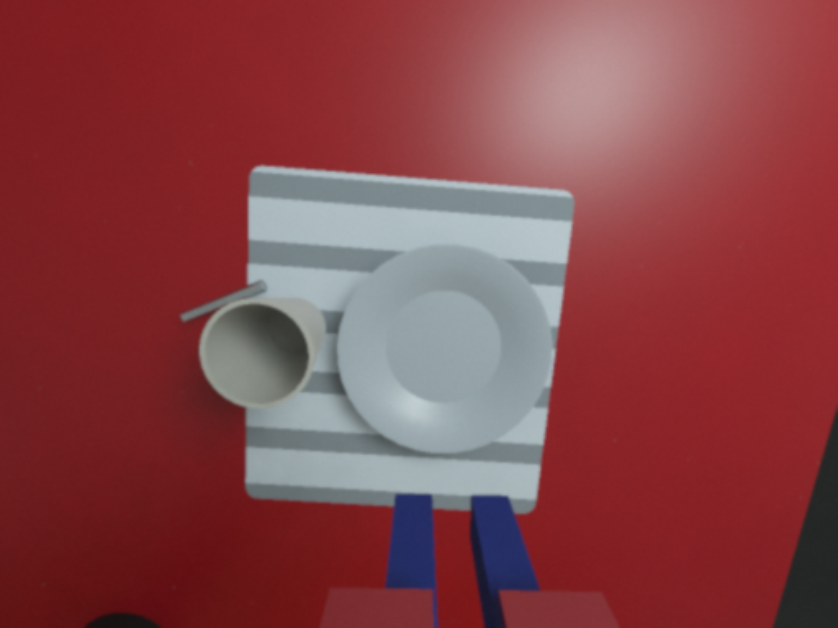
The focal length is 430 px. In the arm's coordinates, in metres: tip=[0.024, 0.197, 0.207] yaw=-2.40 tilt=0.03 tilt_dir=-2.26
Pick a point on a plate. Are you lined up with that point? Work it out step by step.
Plate: pixel (444, 349)
Spot straight below the gripper: (426, 351)
Offset right in the image ≈ 0.013 m
Offset up in the image ≈ 0.001 m
Image right, in the arm's axes = (cos(yaw), sin(yaw)) = (cos(-2.40), sin(-2.40)) = (-0.737, -0.675)
Image up, in the arm's axes = (-sin(yaw), cos(yaw)) = (0.675, -0.737)
Move = offset right · image right + offset up · image up = 0.013 · (-0.737, -0.675) + 0.001 · (0.675, -0.737) = (-0.009, -0.010) m
New position = tip + move = (0.024, 0.197) + (-0.009, -0.010) = (0.015, 0.187) m
Length of the move = √((-0.009)² + (-0.010)²) = 0.013 m
Lined up (within 0.02 m)? 0.013 < 0.02, so yes
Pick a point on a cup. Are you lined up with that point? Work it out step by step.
Cup: pixel (262, 349)
Spot straight below the gripper: (426, 351)
Offset right in the image ≈ -0.121 m
Offset up in the image ≈ 0.006 m
Image right, in the arm's axes = (cos(yaw), sin(yaw)) = (cos(-2.40), sin(-2.40)) = (-0.737, -0.675)
Image up, in the arm's axes = (-sin(yaw), cos(yaw)) = (0.675, -0.737)
Move = offset right · image right + offset up · image up = -0.121 · (-0.737, -0.675) + 0.006 · (0.675, -0.737) = (0.093, 0.077) m
New position = tip + move = (0.024, 0.197) + (0.093, 0.077) = (0.117, 0.274) m
Length of the move = √(0.093² + 0.077²) = 0.121 m
Lined up (within 0.02 m)? 0.121 ≥ 0.02, so no
